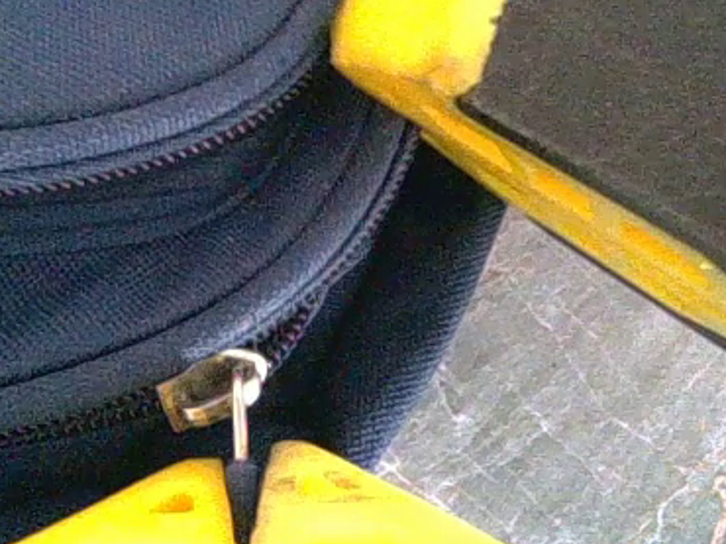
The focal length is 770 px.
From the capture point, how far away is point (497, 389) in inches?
8.10

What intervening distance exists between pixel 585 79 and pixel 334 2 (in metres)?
0.05

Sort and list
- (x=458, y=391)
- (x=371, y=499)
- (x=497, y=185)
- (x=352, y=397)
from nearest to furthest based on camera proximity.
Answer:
1. (x=371, y=499)
2. (x=497, y=185)
3. (x=352, y=397)
4. (x=458, y=391)

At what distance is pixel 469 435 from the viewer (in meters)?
0.20

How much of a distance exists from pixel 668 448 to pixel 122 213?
174 millimetres

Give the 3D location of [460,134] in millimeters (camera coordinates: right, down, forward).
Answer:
(10, -14, 82)

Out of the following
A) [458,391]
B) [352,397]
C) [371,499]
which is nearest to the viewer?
[371,499]

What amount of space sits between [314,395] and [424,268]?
29 mm

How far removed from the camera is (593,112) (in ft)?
0.22

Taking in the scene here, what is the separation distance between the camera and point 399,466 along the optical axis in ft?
0.64

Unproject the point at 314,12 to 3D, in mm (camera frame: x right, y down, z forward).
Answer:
(-7, -37, 107)

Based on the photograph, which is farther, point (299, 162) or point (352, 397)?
point (352, 397)

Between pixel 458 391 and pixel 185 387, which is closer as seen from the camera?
pixel 185 387

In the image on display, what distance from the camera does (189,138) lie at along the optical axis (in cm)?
10.0

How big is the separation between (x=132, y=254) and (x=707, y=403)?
17.9 centimetres

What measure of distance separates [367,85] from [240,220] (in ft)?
0.10

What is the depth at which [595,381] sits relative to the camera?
8.54 inches

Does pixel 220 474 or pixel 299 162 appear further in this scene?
pixel 299 162

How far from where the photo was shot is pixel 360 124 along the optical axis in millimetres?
110

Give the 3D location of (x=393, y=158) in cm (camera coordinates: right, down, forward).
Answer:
(0.4, -1.6, 11.0)

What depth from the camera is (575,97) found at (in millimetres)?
69

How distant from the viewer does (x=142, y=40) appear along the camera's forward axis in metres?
0.10
